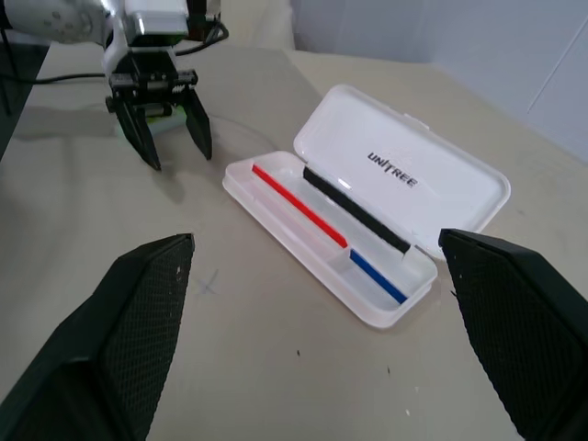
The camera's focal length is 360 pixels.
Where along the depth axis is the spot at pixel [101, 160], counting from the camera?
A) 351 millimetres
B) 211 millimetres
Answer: A) 351 millimetres
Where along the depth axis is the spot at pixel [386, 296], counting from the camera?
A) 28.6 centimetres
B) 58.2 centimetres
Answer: A) 28.6 centimetres
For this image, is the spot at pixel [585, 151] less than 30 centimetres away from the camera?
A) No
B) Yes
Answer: A) No
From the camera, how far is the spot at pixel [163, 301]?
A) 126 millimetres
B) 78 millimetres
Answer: B) 78 millimetres
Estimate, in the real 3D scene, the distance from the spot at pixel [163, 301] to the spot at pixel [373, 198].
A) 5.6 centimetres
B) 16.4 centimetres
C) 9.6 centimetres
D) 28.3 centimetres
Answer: D) 28.3 centimetres
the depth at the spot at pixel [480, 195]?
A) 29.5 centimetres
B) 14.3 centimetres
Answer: A) 29.5 centimetres
